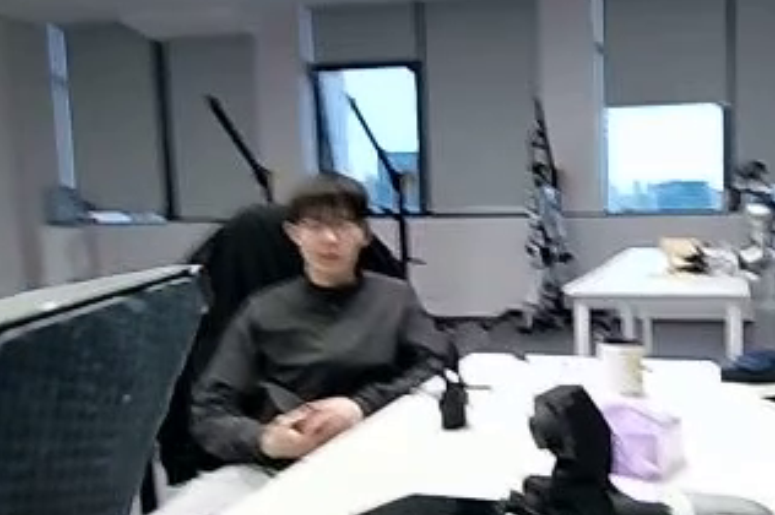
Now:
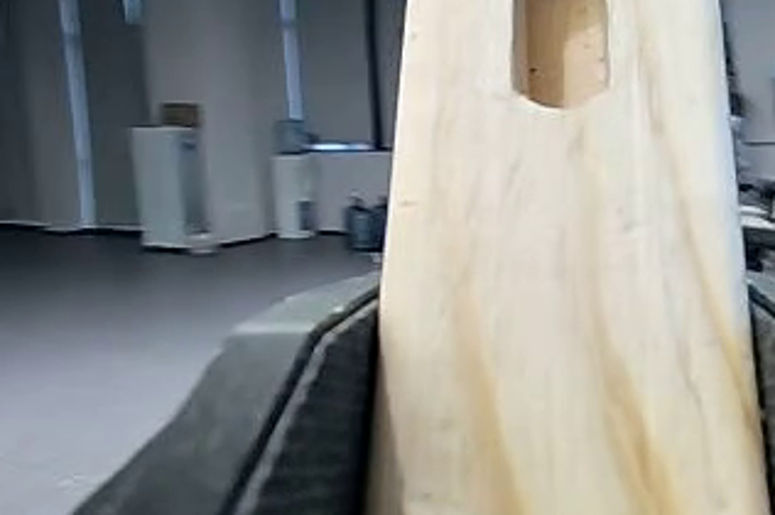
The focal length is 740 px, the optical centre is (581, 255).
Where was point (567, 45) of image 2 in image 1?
out of view
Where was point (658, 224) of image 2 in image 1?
moved
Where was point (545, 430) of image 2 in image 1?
out of view
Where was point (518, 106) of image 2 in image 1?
out of view
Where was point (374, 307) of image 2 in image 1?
moved
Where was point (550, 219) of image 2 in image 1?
out of view
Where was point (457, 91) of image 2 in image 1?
out of view
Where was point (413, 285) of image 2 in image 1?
moved
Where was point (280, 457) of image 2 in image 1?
on the gripper
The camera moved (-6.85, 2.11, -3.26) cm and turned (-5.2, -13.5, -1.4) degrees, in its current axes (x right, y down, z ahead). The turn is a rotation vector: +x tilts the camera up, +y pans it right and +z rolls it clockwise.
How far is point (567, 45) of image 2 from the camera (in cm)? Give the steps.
Same point in image 1: out of view, so can't triangulate
Depth ≈ 9.8 cm
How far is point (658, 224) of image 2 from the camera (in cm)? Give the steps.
Same point in image 1: it moved, so can't triangulate
Depth ≈ 8.1 cm
